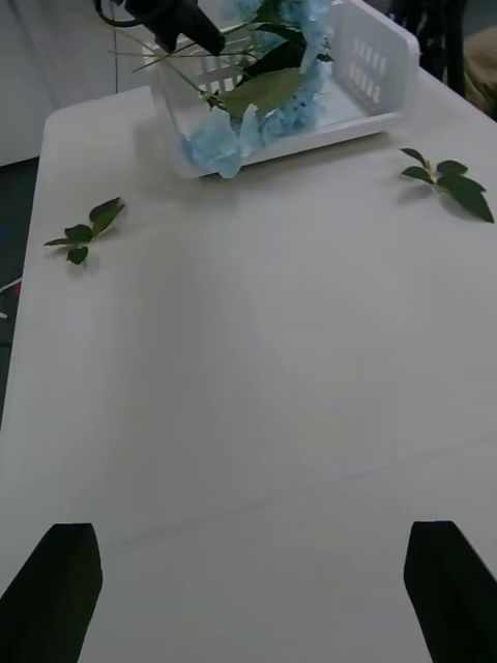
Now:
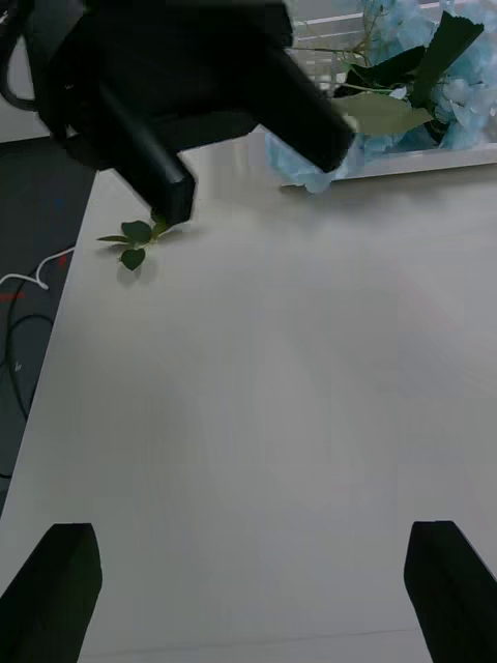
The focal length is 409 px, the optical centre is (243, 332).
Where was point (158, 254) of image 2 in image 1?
[99, 250]
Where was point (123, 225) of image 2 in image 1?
[66, 230]
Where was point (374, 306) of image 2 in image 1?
[282, 259]
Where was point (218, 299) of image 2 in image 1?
[156, 276]
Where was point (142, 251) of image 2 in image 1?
[85, 248]
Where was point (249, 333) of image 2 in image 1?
[183, 297]
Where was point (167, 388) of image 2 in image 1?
[121, 351]
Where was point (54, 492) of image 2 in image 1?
[39, 445]
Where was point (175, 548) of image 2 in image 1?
[143, 464]
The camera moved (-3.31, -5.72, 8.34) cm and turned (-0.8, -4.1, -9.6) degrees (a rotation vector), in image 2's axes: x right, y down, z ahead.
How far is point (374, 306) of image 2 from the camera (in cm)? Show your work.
Match in image 1: (282, 259)
Lens distortion: small
Without the rotation = (282, 259) rotated by (0.8, 4.1, 9.6) degrees = (324, 262)
Shift in x = 324 - 374 = -50 px
Pixels from centre = 324 - 243 = 81 px
Depth = (focal length * move right - pixels from centre * move ahead) / shift = (409 * (-3.31) - 81 * 8.34) / (-50) = (-1353.79 - 675.54) / (-50) = -2029.33 / (-50) = 40.6 cm
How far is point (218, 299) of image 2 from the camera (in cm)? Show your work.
Match in image 1: (156, 276)
Lens distortion: small
Without the rotation = (156, 276) rotated by (0.8, 4.1, 9.6) degrees = (197, 260)
Shift in y = 260 - 299 = -39 px
Pixels from centre = 260 - 332 = -72 px
Depth = (focal length * move down - pixels from centre * move ahead) / shift = (409 * (-5.72) - (-72) * 8.34) / (-39) = (-2339.48 - (-600.48)) / (-39) = -1739 / (-39) = 44.6 cm
